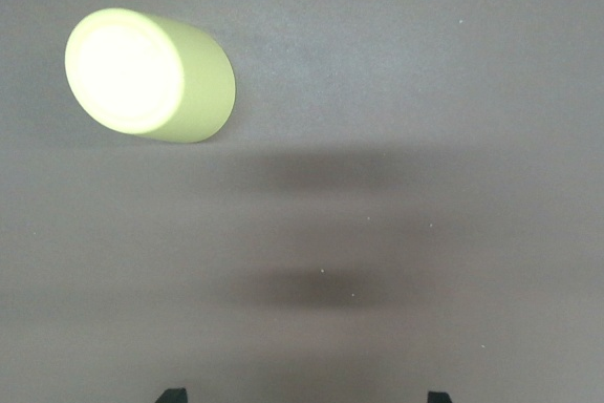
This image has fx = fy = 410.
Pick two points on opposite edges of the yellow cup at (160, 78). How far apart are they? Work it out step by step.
Actual size: about 9.8 cm
Endpoints: (64, 58), (235, 95)
Size in the image = sqrt((235 - 64)^2 + (95 - 58)^2) = 175 px
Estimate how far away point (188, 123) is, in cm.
23.0
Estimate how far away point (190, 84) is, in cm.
20.7
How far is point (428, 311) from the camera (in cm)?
33.5
